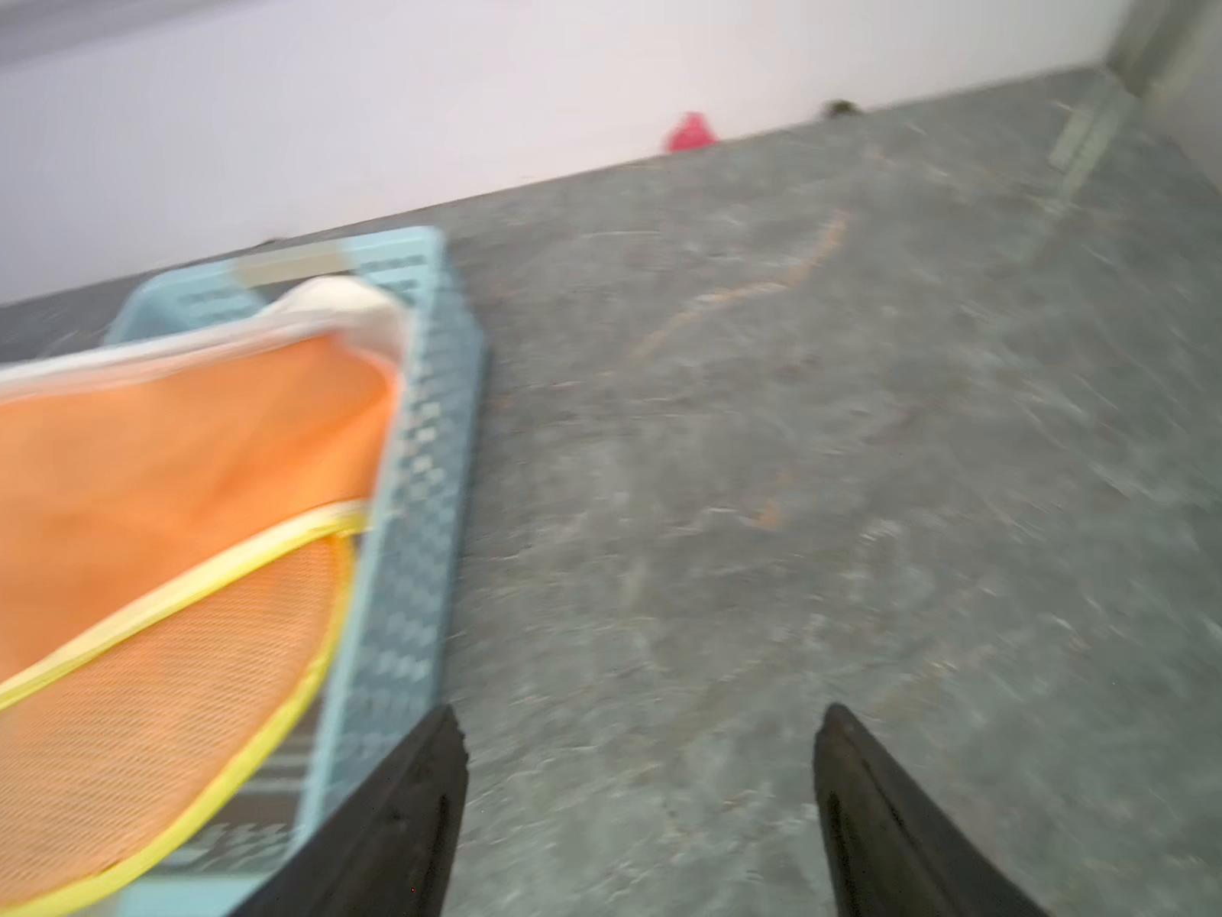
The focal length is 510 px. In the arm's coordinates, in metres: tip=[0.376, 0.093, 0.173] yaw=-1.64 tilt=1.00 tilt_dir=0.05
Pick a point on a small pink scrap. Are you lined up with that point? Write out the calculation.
Small pink scrap: at (690, 133)
Where the gripper would land if it went straight down: (701, 756)
Gap right in the picture ≈ 0.017 m (as if seen from straight overhead; perspective puts the point's pixel left of the landing spot)
Gap up in the picture ≈ 0.403 m
Picture right, in the arm's axes = (cos(yaw), sin(yaw)) = (cos(-1.64), sin(-1.64)) = (-0.069, -0.998)
Picture up, in the arm's axes = (-sin(yaw), cos(yaw)) = (0.998, -0.069)
Move = gap right × picture right + gap up × picture up = 0.017 × (-0.069, -0.998) + 0.403 × (0.998, -0.069) = (0.401, -0.045) m
New position = tip + move = (0.376, 0.093) + (0.401, -0.045) = (0.777, 0.048) m
Length of the move = √(0.401² + (-0.045)²) = 0.404 m
Lined up (within 0.02 m)? 0.404 ≥ 0.02, so no
